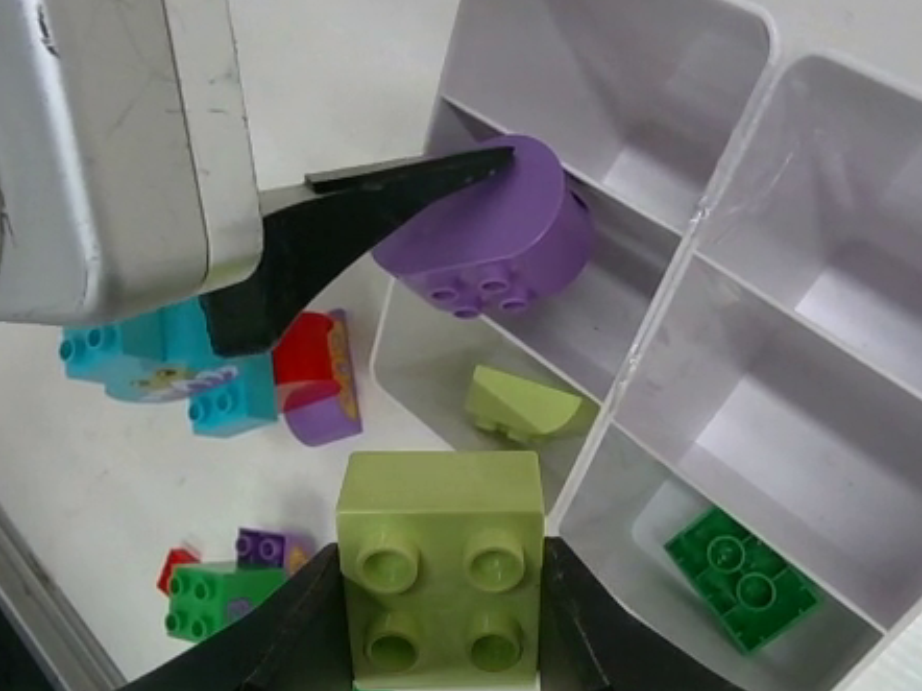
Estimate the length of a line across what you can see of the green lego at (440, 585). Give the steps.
Real size ≈ 4.0 cm
Opposite edges: (439, 454), (442, 686)
Size in the image = sqrt((442 - 439)^2 + (686 - 454)^2) = 232 px
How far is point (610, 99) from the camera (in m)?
0.307
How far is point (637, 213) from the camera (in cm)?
22.0
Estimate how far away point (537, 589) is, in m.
0.135
